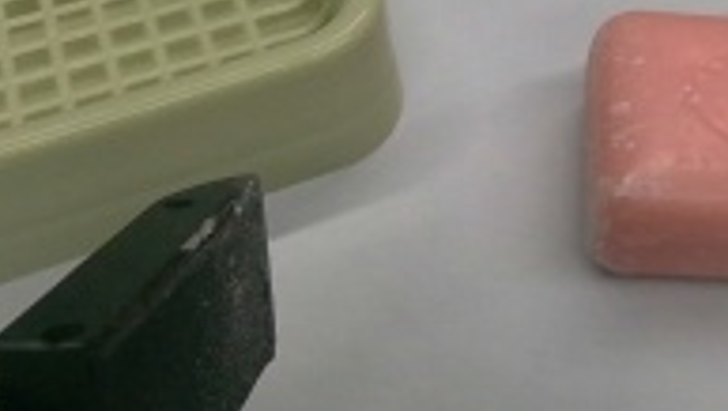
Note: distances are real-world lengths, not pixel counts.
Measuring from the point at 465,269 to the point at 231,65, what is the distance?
0.195 feet

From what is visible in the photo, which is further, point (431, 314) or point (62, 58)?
point (62, 58)

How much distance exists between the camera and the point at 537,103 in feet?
0.61

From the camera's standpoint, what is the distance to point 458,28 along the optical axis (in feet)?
0.66

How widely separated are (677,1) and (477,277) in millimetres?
95

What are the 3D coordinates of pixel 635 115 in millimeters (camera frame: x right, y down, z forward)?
(50, -17, 145)

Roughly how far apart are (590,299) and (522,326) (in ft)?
0.05

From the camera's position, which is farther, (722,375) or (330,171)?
(330,171)

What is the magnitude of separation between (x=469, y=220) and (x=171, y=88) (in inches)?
2.49

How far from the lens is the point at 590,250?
16.1 centimetres

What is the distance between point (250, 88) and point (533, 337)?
71mm

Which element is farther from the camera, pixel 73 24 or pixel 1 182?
pixel 73 24

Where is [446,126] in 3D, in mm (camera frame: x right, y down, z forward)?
(19, -18, 185)

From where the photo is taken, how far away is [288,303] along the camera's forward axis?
165mm

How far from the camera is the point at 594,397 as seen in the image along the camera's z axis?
0.485 feet

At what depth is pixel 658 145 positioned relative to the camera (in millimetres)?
141

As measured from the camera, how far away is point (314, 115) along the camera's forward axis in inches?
6.57

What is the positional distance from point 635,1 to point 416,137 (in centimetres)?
7.0

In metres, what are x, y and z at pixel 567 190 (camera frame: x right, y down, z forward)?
(0.044, -0.003, 0.172)

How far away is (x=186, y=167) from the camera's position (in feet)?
0.55

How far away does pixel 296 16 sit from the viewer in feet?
0.60
